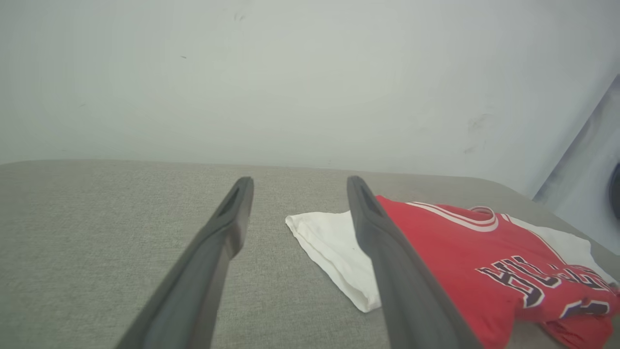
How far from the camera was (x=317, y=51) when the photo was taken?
0.532 m

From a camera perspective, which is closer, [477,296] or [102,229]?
[477,296]

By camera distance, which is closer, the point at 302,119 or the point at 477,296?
the point at 477,296

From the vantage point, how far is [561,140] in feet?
2.857

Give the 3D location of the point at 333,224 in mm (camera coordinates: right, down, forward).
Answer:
(32, 78, 317)

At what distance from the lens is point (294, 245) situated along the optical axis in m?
0.273

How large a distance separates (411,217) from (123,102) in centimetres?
59.2

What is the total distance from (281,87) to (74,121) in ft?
1.471

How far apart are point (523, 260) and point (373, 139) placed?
45.9cm

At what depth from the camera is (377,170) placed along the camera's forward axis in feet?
2.368

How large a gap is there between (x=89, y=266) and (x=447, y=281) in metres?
0.335

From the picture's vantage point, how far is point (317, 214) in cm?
33.0

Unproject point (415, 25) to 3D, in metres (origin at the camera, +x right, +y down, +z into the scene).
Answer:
(0.254, -0.337, 0.558)

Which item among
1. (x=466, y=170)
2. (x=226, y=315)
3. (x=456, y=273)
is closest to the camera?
(x=226, y=315)

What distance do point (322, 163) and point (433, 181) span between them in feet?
0.922

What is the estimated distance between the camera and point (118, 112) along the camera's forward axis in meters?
0.492

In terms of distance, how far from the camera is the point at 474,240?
29.1cm

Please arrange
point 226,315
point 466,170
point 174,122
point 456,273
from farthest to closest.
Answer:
point 466,170 → point 174,122 → point 456,273 → point 226,315

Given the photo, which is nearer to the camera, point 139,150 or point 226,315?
point 226,315

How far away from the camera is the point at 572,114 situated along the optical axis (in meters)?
0.822

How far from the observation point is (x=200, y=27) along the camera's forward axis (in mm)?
462

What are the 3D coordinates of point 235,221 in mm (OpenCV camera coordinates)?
(-25, 19, 80)

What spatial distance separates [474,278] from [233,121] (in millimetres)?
522
